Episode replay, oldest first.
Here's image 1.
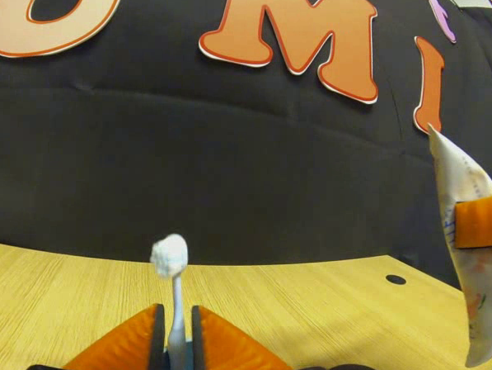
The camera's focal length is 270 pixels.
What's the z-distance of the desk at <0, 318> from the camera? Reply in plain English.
The desk at <0, 318> sits 176 mm from the camera.
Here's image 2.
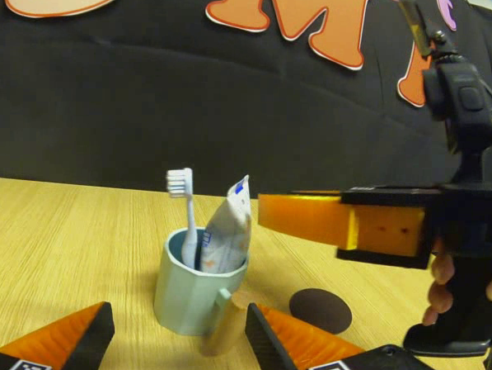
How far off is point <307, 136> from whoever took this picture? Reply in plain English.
Point <307, 136> has a depth from the camera of 606 mm.
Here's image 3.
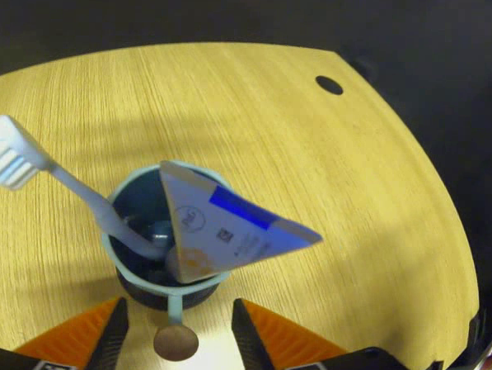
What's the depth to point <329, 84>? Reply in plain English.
Looking through the camera, point <329, 84> is about 402 mm away.
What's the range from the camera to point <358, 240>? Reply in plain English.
As far as I can tell, point <358, 240> is 276 mm from the camera.
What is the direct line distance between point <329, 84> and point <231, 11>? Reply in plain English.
The distance from point <329, 84> to point <231, 11> is 202 mm.
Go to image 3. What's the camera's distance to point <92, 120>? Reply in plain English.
The distance between the lens and point <92, 120> is 248 mm.
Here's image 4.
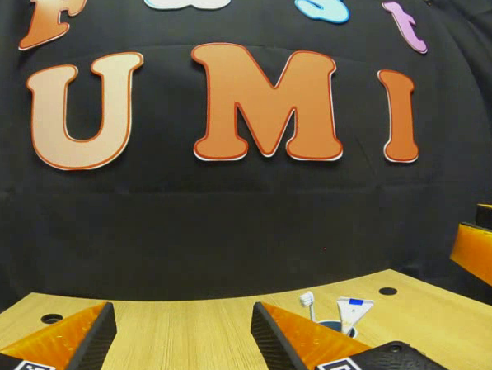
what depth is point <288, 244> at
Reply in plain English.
The distance from the camera to point <288, 244> is 546 mm.
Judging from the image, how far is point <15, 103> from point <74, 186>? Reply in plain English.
A straight line from point <15, 103> to point <74, 186> would be 262 mm long.
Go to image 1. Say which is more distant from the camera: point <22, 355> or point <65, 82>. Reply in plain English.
Out of point <22, 355> and point <65, 82>, the one further from the camera is point <65, 82>.
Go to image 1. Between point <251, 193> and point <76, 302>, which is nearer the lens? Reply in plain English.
Of point <76, 302> and point <251, 193>, the one in front from the camera's view is point <76, 302>.
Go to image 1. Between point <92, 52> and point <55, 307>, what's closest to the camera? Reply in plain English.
Of point <92, 52> and point <55, 307>, the camera is closer to point <55, 307>.
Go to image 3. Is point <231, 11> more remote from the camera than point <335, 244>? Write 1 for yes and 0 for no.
1
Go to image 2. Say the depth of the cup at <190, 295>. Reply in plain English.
As far as I can tell, the cup at <190, 295> is 209 mm from the camera.
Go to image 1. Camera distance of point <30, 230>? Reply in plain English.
The camera depth at point <30, 230> is 348 mm.
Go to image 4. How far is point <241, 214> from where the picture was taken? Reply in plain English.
Along the camera's viewing axis, point <241, 214> is 511 mm out.
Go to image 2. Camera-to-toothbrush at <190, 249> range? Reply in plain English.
From the lens, the toothbrush at <190, 249> is about 218 mm away.
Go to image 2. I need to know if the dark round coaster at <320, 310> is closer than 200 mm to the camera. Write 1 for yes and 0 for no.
0
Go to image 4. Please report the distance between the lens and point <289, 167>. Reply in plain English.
Point <289, 167> sits 525 mm from the camera.
